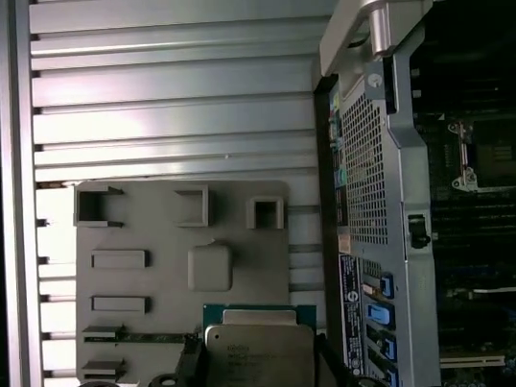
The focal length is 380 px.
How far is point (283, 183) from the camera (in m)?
0.388
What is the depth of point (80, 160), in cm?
39.8
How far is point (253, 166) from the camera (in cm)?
39.1
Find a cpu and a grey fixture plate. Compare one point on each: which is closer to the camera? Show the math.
Cpu: at (260, 373), depth: about 14.8 cm
Grey fixture plate: at (149, 232), depth: about 38.7 cm
Comparison: 14.8 < 38.7
Closer: cpu
